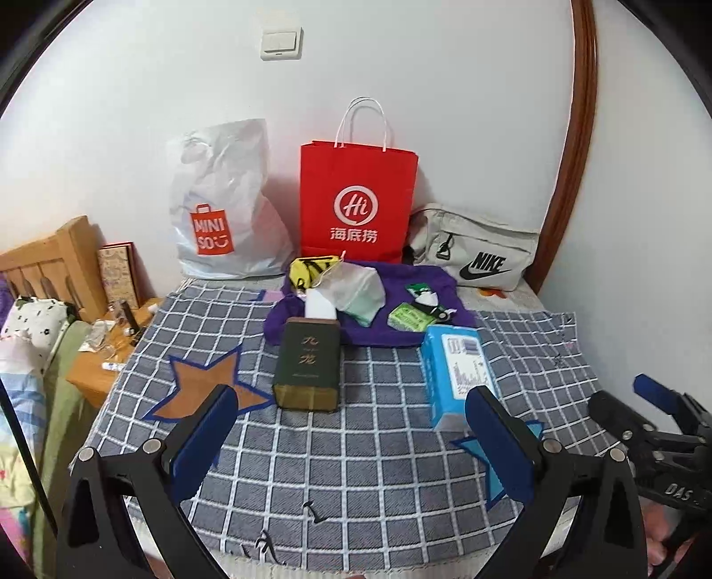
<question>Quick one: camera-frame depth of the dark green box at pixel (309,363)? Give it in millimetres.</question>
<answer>328 millimeters</answer>
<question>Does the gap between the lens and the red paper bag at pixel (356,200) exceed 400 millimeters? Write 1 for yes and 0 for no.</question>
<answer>1</answer>
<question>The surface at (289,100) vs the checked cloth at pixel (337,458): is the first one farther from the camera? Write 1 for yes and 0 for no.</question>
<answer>1</answer>
